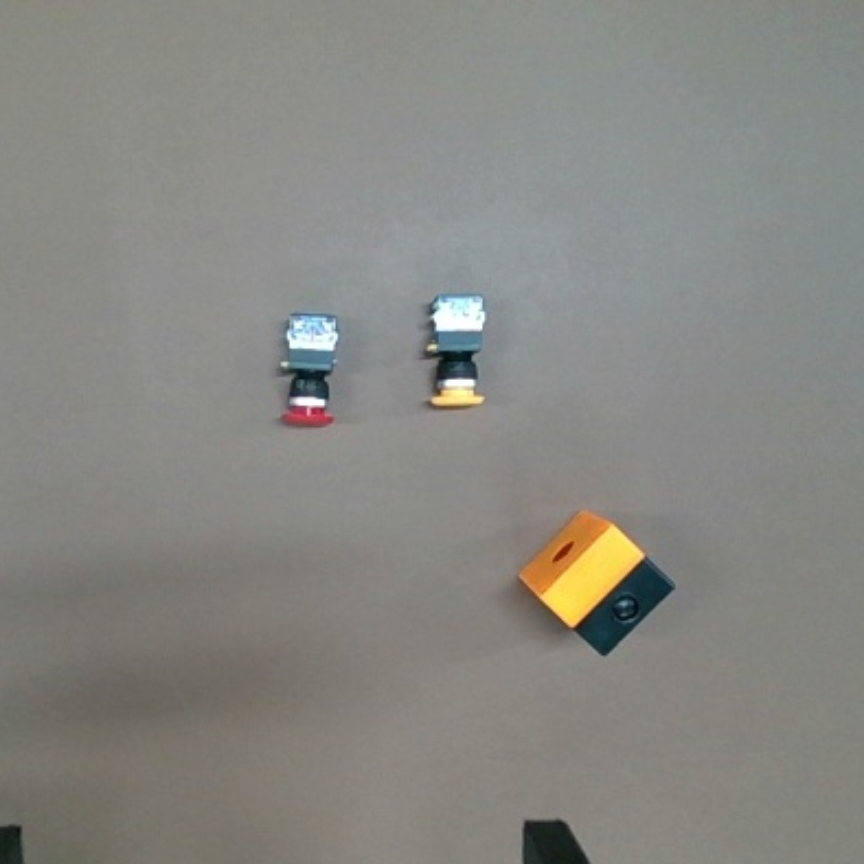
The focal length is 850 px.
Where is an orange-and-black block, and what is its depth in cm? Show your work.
Pixel: (590, 575)
Edges: (553, 538), (638, 623)
Apparent span = √((638 − 553)² + (623 − 538)²) = 120 px
Real span ≈ 9.0 cm
Depth = focal length × real span ÷ apparent span = 850 × 9.0 ÷ 120 = 63.8 cm
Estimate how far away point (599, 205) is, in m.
0.617
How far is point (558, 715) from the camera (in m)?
0.683
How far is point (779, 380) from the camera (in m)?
0.637
